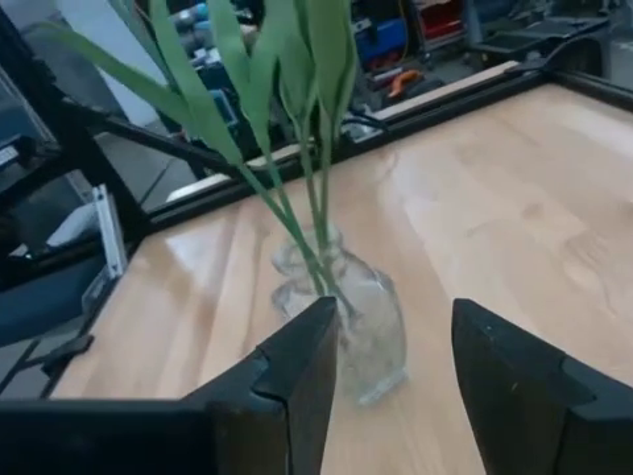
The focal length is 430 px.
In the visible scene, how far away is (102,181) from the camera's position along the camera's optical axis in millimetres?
707

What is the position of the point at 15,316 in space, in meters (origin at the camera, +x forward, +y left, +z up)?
(1.431, 0.947, -0.249)

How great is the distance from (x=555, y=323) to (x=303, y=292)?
0.18 meters

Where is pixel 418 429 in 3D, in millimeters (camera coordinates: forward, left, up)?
(268, -66, -124)

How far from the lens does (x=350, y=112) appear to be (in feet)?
2.50

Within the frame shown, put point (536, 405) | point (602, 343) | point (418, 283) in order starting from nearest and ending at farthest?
point (536, 405), point (602, 343), point (418, 283)

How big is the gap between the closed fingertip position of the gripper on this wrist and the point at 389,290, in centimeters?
16.4

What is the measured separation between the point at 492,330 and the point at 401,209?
0.43 meters

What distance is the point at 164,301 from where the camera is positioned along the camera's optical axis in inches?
21.32

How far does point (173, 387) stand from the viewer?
1.310 feet

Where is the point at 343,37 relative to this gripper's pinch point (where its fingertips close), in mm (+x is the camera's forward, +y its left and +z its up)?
(93, 8, 113)

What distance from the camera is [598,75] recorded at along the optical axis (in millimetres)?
640

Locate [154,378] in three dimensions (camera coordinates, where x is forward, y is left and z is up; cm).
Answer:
(42.2, 15.3, -13.5)

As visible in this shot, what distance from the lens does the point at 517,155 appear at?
1.653 ft

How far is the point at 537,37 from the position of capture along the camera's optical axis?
6.523 ft

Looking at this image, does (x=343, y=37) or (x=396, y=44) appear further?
(x=396, y=44)

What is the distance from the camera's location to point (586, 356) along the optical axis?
259 mm

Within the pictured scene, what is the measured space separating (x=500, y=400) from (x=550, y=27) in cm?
254.7

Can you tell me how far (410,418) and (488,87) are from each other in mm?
587

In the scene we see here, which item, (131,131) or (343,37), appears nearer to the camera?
(343,37)

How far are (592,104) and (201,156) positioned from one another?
1.896ft

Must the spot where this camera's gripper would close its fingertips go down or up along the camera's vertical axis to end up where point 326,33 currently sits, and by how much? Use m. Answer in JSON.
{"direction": "up", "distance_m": 0.114}

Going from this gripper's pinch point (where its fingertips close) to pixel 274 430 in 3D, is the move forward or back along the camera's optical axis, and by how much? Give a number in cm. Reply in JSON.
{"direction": "back", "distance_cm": 5.6}

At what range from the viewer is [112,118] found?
67.2cm

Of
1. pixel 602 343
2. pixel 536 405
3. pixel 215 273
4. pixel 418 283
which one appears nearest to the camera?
pixel 536 405

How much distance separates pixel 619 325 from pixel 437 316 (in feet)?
0.42

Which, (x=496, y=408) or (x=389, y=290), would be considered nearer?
(x=496, y=408)
